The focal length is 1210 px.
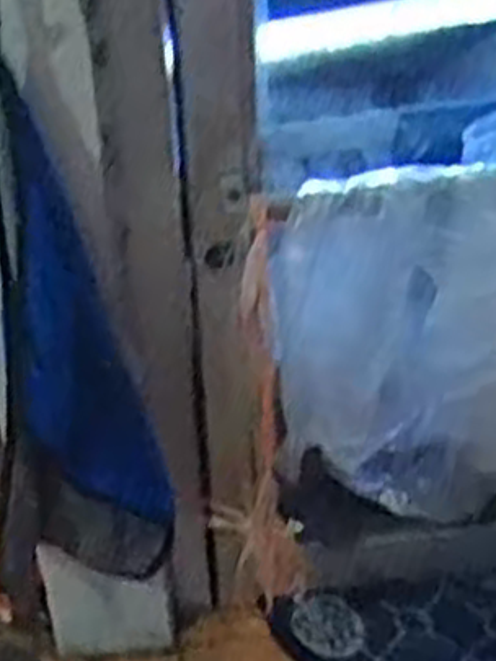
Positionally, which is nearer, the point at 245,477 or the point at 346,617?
the point at 245,477

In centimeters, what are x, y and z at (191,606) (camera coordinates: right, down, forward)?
(-7.2, 34.8, 154.8)

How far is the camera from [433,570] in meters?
1.601

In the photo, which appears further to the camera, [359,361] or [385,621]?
[385,621]

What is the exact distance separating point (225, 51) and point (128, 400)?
12.92 inches

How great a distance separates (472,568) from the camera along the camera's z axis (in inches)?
63.15

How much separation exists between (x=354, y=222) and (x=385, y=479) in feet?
1.127

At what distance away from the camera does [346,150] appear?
44.86 inches

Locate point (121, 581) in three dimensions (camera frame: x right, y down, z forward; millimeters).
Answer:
(-149, 295, 1428)

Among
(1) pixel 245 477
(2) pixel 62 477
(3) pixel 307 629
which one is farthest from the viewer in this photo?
(3) pixel 307 629

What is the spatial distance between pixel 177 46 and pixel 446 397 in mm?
425

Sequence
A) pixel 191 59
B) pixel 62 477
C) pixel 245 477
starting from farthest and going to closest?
pixel 245 477, pixel 62 477, pixel 191 59

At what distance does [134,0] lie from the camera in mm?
911

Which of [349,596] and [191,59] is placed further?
[349,596]

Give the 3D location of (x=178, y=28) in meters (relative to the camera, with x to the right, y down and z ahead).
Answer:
(-0.055, -0.238, 0.945)

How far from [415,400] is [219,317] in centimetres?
19.9

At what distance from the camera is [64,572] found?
55.85 inches

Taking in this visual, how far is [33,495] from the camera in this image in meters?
1.136

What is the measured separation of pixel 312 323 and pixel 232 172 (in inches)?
6.57

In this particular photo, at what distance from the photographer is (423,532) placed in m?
1.559

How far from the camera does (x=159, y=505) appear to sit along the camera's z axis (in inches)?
46.45

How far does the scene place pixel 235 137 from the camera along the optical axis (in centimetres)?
100.4

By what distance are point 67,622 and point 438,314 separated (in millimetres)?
681
